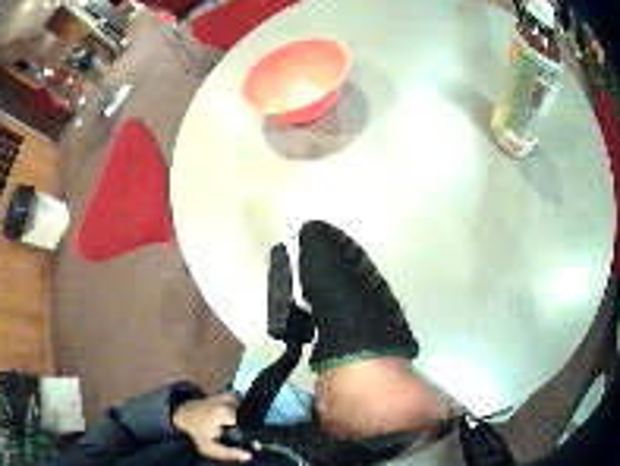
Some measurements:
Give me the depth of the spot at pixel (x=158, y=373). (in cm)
111 cm
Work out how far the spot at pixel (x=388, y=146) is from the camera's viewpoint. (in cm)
33 cm
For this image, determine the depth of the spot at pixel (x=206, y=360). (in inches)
43 in
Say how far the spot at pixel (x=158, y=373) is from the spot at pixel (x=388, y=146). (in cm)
155 cm
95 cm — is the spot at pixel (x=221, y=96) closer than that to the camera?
yes
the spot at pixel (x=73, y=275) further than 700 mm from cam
yes
